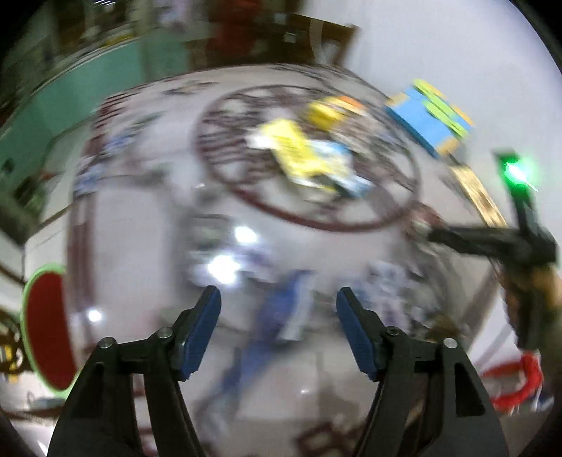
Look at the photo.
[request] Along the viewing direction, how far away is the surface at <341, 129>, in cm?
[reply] 32.7 cm
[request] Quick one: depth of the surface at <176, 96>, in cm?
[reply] 38.7 cm
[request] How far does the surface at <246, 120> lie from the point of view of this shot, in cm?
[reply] 35.0 cm
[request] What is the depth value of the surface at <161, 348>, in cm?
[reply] 6.3 cm
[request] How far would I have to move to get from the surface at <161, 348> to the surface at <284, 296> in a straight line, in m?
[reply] 0.155 m
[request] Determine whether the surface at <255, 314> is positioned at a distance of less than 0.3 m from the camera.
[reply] yes
